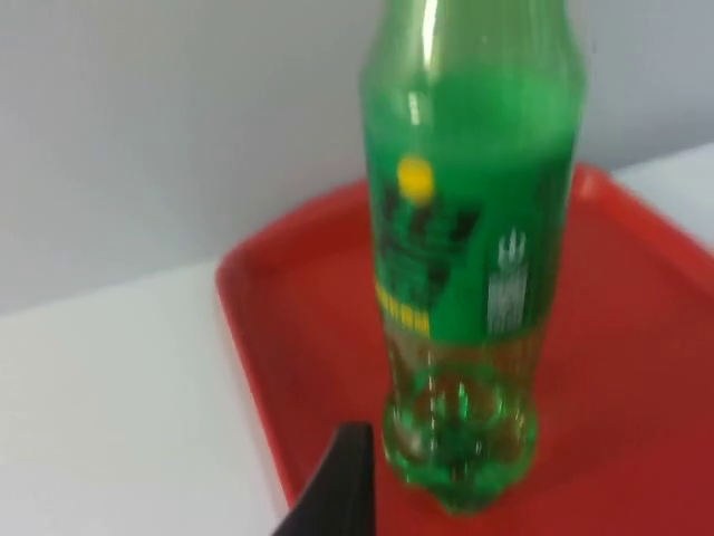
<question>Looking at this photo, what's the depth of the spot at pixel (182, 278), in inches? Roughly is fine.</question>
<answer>16 in</answer>
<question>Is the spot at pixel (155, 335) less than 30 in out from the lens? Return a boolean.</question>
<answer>True</answer>
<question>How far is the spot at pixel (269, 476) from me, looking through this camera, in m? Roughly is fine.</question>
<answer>0.30 m</answer>
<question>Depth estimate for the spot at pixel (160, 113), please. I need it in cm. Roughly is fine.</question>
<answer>35 cm</answer>
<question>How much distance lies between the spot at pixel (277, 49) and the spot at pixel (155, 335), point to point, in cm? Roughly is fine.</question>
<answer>16 cm</answer>
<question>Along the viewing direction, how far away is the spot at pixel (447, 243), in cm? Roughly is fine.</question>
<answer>19 cm</answer>
